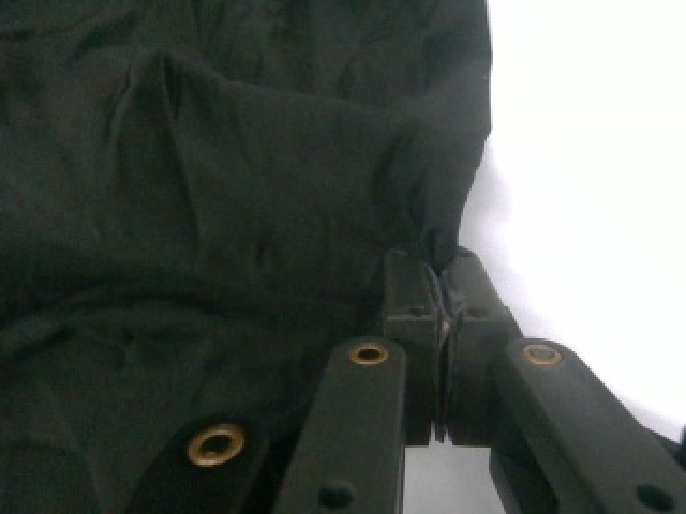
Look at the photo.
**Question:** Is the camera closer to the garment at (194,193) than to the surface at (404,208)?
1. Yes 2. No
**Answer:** 2

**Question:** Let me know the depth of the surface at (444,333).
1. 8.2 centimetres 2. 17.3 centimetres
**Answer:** 1

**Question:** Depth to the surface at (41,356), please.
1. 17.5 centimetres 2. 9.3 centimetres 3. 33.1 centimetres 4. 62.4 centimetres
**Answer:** 1

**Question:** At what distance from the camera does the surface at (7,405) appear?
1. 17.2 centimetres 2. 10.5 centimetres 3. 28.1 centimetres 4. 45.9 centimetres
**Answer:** 1

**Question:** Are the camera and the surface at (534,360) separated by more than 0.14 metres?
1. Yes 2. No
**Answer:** 2

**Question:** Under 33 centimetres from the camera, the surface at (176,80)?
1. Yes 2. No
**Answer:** 1

